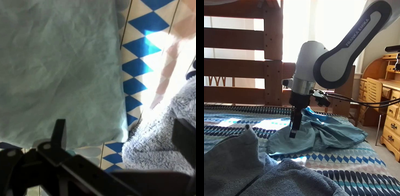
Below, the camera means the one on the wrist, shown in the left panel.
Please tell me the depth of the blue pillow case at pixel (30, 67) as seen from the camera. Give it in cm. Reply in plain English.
21.3 centimeters.
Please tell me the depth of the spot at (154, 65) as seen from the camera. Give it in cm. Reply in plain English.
22.7 centimeters.
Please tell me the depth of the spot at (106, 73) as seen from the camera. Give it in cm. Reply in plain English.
22.2 centimeters.
